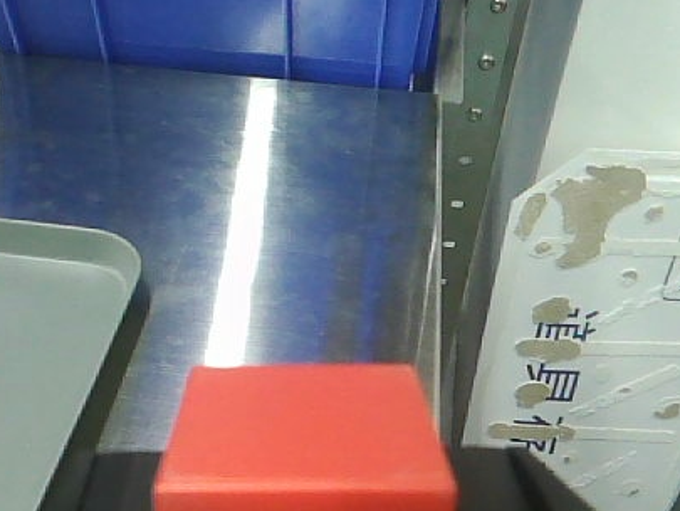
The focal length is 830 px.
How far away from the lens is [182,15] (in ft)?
1.893

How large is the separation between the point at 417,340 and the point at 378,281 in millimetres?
44

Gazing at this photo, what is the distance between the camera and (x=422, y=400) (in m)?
0.104

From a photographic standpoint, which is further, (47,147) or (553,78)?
(553,78)

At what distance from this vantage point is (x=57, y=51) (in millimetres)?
603

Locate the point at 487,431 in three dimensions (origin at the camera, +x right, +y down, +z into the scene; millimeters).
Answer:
(184, 220, 1045)

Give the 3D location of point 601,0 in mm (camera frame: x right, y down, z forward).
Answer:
(227, -221, 746)

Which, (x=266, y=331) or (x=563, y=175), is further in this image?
(x=563, y=175)

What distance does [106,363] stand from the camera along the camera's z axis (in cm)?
36.4

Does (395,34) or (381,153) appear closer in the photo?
(381,153)

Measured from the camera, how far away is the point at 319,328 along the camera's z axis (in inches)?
15.48

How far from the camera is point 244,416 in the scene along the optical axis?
0.099 meters

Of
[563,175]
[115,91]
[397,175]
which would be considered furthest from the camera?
[563,175]

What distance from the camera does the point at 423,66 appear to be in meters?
0.609

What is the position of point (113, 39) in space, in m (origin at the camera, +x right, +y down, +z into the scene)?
(-0.162, -0.154, 0.593)

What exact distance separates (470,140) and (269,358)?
0.412m

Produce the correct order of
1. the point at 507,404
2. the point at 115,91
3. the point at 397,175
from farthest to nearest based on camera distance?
the point at 507,404, the point at 115,91, the point at 397,175

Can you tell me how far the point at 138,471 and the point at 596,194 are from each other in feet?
2.618

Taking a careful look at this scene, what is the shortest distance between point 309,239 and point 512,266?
48.9cm

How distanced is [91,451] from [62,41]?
36.8 centimetres

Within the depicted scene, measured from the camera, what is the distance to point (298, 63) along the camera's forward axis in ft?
1.945

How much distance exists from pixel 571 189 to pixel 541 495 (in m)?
0.779

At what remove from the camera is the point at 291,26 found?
1.879 feet
